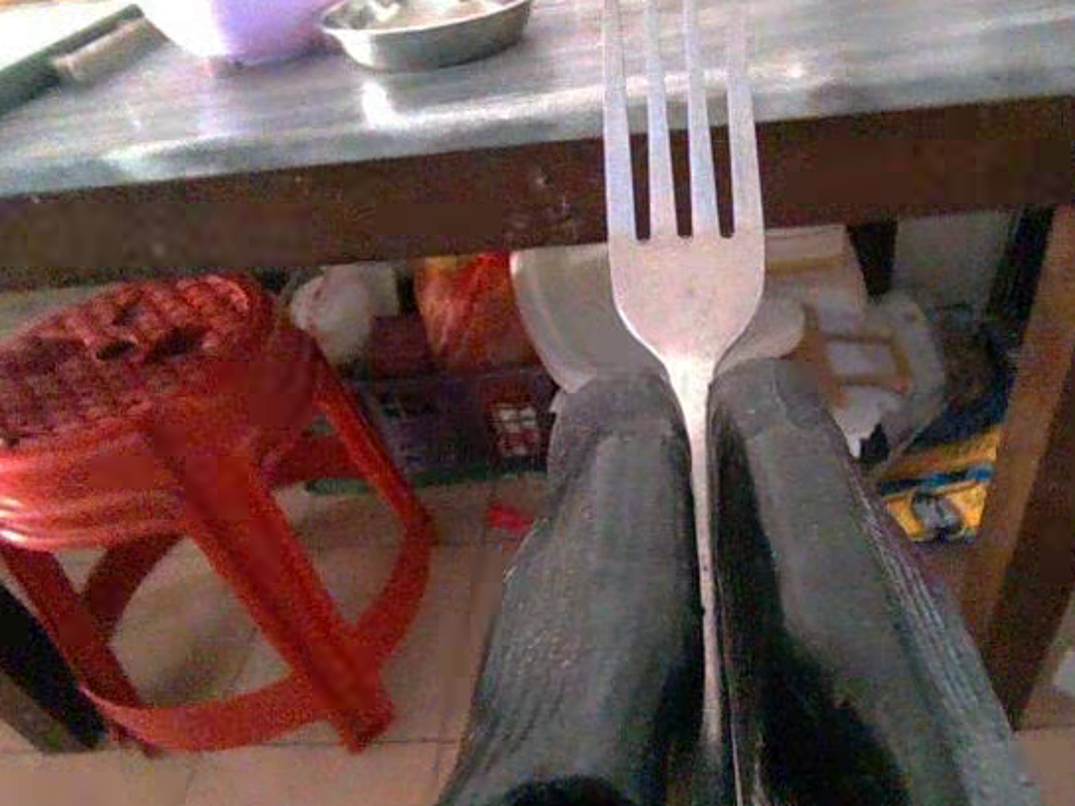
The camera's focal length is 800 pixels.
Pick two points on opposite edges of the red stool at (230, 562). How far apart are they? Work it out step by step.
Actual span ≈ 49.2 cm
Opposite edges: (74, 309), (326, 718)
Apparent span = √((326 − 74)² + (718 − 309)²) = 480 px
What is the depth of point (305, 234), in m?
0.46
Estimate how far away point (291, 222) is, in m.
0.45
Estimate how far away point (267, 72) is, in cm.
53.0
